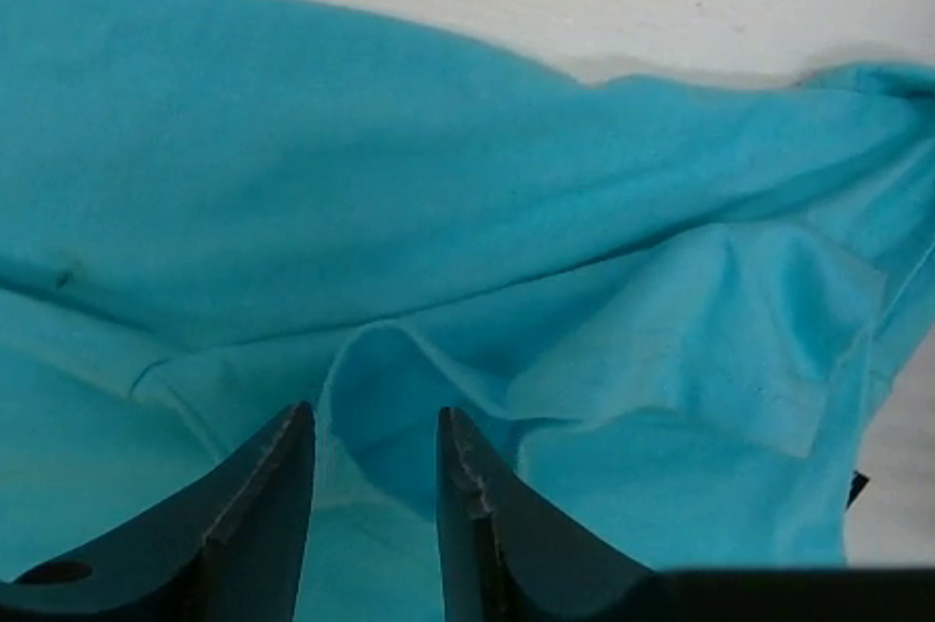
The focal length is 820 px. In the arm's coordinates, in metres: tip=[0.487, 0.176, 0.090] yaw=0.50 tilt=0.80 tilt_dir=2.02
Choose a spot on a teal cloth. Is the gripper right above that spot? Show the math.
Teal cloth: at (80, 213)
Spot straight below the gripper: (372, 381)
Gap right in the picture ≈ -0.072 m
Gap up in the picture ≈ 0.042 m
Picture right, in the arm's axes = (cos(yaw), sin(yaw)) = (cos(0.50), sin(0.50)) = (0.878, 0.479)
Picture up, in the arm's axes = (-sin(yaw), cos(yaw)) = (-0.479, 0.878)
Move = gap right * picture right + gap up * picture up = -0.072 * (0.878, 0.479) + 0.042 * (-0.479, 0.878) = (-0.083, 0.002) m
New position = tip + move = (0.487, 0.176) + (-0.083, 0.002) = (0.404, 0.178) m
Length of the move = sqrt((-0.083)^2 + 0.002^2) = 0.083 m
Lined up (within 0.02 m)? 0.083 >= 0.02, so no
